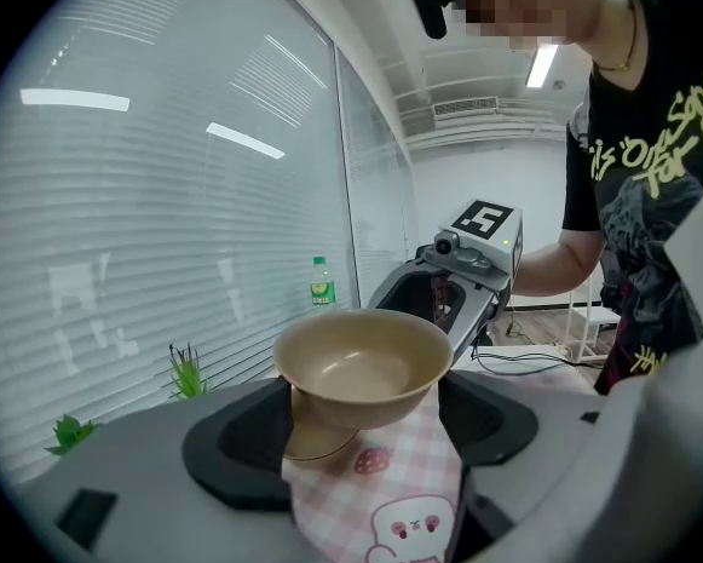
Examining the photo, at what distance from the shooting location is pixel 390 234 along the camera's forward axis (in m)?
1.270

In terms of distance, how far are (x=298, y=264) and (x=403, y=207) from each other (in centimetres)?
154.0

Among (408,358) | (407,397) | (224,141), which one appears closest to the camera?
(407,397)

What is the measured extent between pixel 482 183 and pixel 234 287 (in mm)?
3237

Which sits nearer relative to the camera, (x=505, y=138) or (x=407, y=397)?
(x=407, y=397)

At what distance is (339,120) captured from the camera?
687mm

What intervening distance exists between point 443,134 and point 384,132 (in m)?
1.428

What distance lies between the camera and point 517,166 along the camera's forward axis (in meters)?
1.914

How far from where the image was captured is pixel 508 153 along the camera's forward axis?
192.5 centimetres

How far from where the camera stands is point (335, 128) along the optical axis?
0.665m

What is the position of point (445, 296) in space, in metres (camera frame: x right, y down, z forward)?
(0.114, 0.018, 0.204)

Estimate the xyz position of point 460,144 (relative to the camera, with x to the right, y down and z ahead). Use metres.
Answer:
(1.695, -2.189, 2.199)

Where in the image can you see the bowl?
(364,361)

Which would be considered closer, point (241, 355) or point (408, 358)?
point (408, 358)

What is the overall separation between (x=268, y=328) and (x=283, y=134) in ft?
1.785

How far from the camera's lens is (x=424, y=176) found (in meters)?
2.469

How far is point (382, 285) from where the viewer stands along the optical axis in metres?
0.207

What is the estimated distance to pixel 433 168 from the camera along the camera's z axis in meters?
2.405
